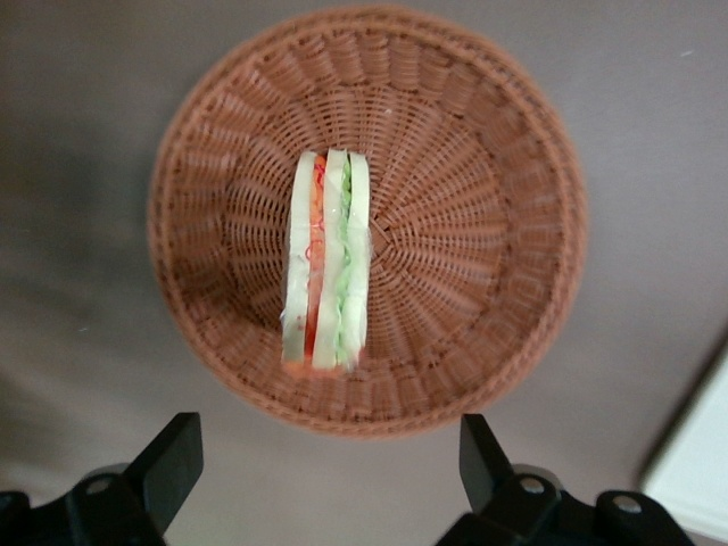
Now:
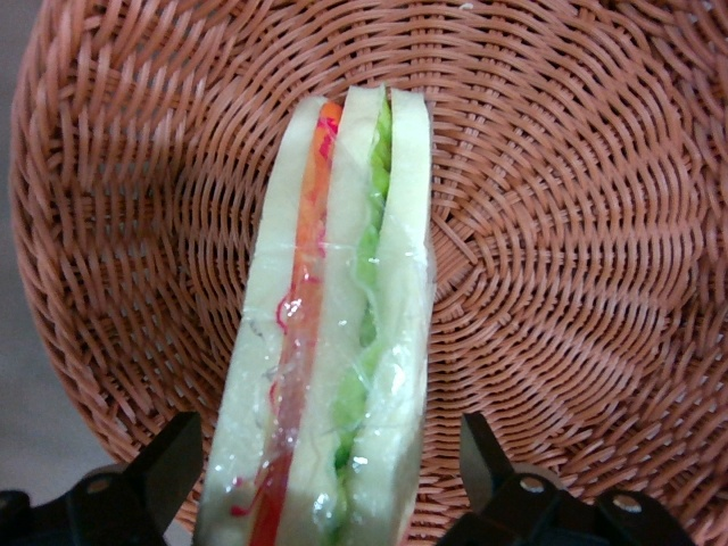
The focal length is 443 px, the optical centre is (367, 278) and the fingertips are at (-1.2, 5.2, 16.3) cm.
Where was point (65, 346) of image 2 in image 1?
[168, 274]
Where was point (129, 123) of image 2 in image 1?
[210, 157]
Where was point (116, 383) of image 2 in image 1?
[190, 298]
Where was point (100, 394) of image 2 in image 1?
[182, 302]
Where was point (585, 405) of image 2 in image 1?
[450, 327]
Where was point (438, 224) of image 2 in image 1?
[370, 220]
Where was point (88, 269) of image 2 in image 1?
[182, 234]
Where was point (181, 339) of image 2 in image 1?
[222, 279]
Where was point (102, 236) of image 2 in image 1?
[190, 217]
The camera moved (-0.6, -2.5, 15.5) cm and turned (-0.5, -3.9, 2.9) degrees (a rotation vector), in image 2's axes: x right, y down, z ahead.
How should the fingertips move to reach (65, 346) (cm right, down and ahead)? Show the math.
Same point in image 1: (168, 274)
Lens distortion: small
With the camera's turn undone = (168, 274) rotated by (0.5, 3.9, -2.9) degrees = (203, 279)
Parallax in x = 203 - 65 = 138 px
Pixels from centre = 203 - 367 = -164 px
Depth = (focal length * move right - pixels from centre * move ahead) / parallax = (443 * (-0.6) - (-164) * 15.5) / 138 = (-265.8 - (-2542)) / 138 = 2276.2 / 138 = 16.5 cm
Right of the camera = (x - centre x) * depth / focal length = (65 - 367) * 16.5 / 443 = -11.2 cm
Down from the camera = (y - centre y) * depth / focal length = (346 - 278) * 16.5 / 443 = 2.5 cm
Offset = (right, down, depth) - fingertips = (-11.2, 2.5, 16.5) - (-1.2, 5.2, 16.3) = (-10.0, -2.7, 0.2) cm
Between the fingers? no
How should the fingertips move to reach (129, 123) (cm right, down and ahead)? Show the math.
Same point in image 1: (210, 157)
Lens distortion: small
With the camera's turn undone = (210, 157) rotated by (0.5, 3.9, -2.9) degrees = (237, 163)
Parallax in x = 237 - 129 = 108 px
Pixels from centre = 237 - 367 = -130 px
Depth = (focal length * move right - pixels from centre * move ahead) / parallax = (443 * (-0.6) - (-130) * 15.5) / 108 = (-265.8 - (-2015)) / 108 = 1749.2 / 108 = 16.2 cm
Right of the camera = (x - centre x) * depth / focal length = (129 - 367) * 16.2 / 443 = -8.7 cm
Down from the camera = (y - centre y) * depth / focal length = (123 - 278) * 16.2 / 443 = -5.7 cm
Offset = (right, down, depth) - fingertips = (-8.7, -5.7, 16.2) - (-1.2, 5.2, 16.3) = (-7.5, -10.9, -0.1) cm
Between the fingers? no
